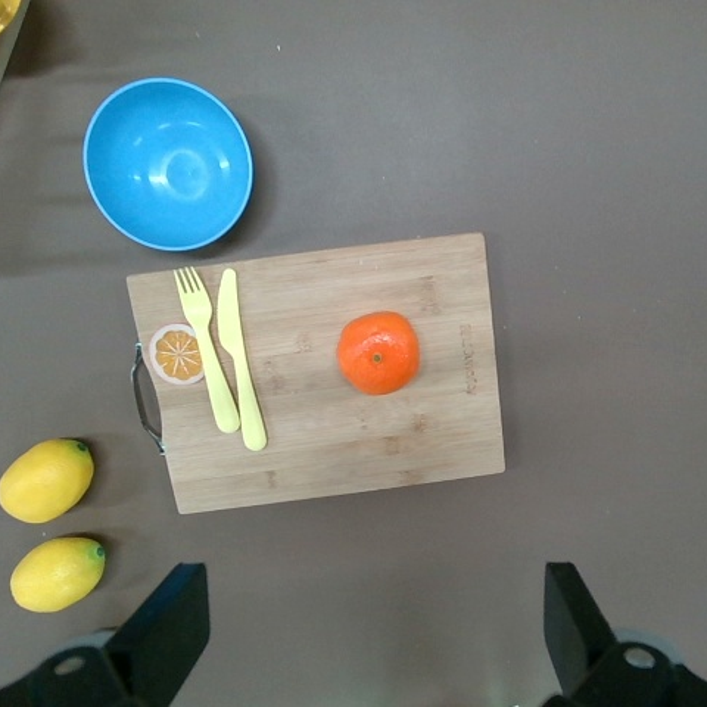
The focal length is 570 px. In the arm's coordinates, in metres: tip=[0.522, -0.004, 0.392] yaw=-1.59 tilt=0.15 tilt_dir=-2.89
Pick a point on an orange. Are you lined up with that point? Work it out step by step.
Orange: pixel (377, 346)
Spot straight below the gripper: (385, 343)
Error right in the picture ≈ -0.006 m
Error up in the picture ≈ -0.002 m
Picture right, in the arm's axes = (cos(yaw), sin(yaw)) = (cos(-1.59), sin(-1.59)) = (-0.019, -1.000)
Picture up, in the arm's axes = (-sin(yaw), cos(yaw)) = (1.000, -0.019)
Move = error right * picture right + error up * picture up = -0.006 * (-0.019, -1.000) + (-0.002) * (1.000, -0.019) = (-0.002, 0.006) m
Target = tip + move = (0.522, -0.004) + (-0.002, 0.006) = (0.520, 0.002) m
Length of the move = sqrt((-0.002)^2 + 0.006^2) = 0.006 m
Lined up (within 0.02 m)? 0.006 < 0.02, so yes
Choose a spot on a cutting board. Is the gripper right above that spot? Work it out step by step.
Cutting board: pixel (339, 441)
Spot straight below the gripper: (385, 343)
Error right in the picture ≈ -0.048 m
Error up in the picture ≈ -0.106 m
Picture right, in the arm's axes = (cos(yaw), sin(yaw)) = (cos(-1.59), sin(-1.59)) = (-0.019, -1.000)
Picture up, in the arm's axes = (-sin(yaw), cos(yaw)) = (1.000, -0.019)
Move = error right * picture right + error up * picture up = -0.048 * (-0.019, -1.000) + (-0.106) * (1.000, -0.019) = (-0.105, 0.050) m
Target = tip + move = (0.522, -0.004) + (-0.105, 0.050) = (0.417, 0.046) m
Length of the move = sqrt((-0.105)^2 + 0.050^2) = 0.116 m
Lined up (within 0.02 m)? 0.116 >= 0.02, so no
